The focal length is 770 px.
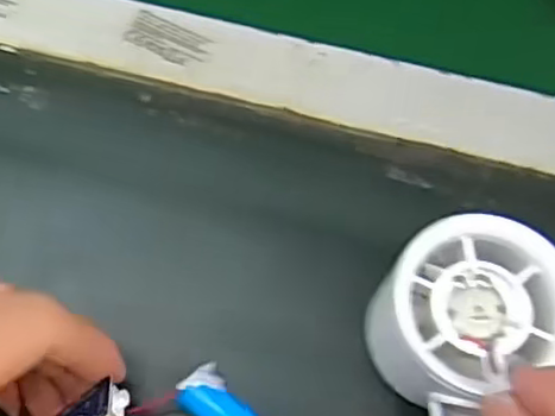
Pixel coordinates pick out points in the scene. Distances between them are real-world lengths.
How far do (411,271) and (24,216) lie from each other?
0.161 meters

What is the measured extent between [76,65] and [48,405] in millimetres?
146

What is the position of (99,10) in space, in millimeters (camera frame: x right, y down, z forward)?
(-80, -89, 335)

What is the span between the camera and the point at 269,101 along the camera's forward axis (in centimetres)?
32.7

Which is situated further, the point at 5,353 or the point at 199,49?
the point at 199,49

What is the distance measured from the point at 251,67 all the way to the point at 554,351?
165mm

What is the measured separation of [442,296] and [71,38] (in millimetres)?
192

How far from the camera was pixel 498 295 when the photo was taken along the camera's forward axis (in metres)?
0.257

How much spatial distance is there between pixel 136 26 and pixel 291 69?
0.072 meters

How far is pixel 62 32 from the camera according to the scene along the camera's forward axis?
330mm

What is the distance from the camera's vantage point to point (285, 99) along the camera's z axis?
32.7 cm

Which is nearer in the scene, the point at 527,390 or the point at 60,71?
the point at 527,390

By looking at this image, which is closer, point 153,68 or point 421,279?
point 421,279

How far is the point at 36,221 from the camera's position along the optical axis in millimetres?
313

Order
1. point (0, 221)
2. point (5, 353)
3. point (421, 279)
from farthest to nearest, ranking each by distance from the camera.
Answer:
point (0, 221) > point (421, 279) > point (5, 353)

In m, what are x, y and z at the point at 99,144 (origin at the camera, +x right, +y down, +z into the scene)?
(-0.076, -0.027, 0.317)

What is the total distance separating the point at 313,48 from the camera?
0.336 m

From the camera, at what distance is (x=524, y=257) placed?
25.5 cm

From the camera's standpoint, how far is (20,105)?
31.4 centimetres

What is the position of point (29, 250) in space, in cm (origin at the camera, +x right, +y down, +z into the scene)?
(-10.4, 1.7, 31.3)

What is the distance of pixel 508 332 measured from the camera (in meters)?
0.252

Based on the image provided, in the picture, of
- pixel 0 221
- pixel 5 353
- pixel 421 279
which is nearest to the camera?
pixel 5 353

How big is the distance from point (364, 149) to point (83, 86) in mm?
122
